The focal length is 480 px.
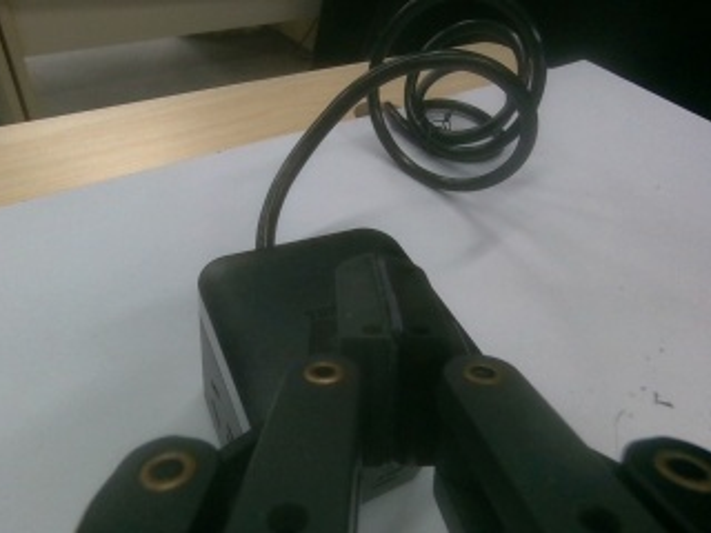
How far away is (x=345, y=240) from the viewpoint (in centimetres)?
12.8

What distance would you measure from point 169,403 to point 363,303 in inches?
3.90

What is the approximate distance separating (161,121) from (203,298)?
0.223 meters

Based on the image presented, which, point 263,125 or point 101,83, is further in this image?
point 101,83

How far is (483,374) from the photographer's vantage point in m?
0.072

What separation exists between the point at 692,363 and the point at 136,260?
0.788 ft

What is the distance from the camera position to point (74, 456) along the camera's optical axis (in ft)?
0.448

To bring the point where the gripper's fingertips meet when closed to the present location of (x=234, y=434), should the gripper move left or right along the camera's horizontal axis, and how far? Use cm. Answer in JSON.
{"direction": "left", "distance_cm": 2.9}

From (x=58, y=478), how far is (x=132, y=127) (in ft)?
0.722

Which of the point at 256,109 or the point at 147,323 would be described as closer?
the point at 147,323

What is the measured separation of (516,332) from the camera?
0.681 ft

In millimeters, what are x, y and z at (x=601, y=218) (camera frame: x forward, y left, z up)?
(282, -140, 27)

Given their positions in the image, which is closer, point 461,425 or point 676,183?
point 461,425

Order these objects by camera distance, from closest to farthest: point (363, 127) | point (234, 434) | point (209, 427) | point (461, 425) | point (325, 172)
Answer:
point (461, 425)
point (234, 434)
point (209, 427)
point (325, 172)
point (363, 127)

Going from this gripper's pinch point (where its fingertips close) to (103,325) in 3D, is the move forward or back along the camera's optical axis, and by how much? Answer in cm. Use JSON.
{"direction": "forward", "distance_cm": 5.4}

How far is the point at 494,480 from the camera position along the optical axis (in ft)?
0.184

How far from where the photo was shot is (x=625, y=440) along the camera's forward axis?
181 millimetres

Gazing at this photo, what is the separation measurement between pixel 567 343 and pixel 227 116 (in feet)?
0.805

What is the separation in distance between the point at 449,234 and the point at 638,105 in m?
0.284

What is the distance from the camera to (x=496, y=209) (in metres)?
0.268

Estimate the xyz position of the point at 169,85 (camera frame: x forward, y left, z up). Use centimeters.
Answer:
(144.0, 56.9, 55.4)

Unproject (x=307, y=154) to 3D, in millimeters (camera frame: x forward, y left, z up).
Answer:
(186, 19, 43)

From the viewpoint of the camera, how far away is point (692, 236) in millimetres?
289

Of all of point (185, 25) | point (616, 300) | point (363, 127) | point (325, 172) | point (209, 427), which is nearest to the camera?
point (209, 427)

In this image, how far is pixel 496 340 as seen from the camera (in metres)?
0.202

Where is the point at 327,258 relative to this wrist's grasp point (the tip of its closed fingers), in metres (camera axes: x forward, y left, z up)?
(0.008, 0.010, 0.010)

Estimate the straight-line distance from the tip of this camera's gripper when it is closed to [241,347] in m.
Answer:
0.032
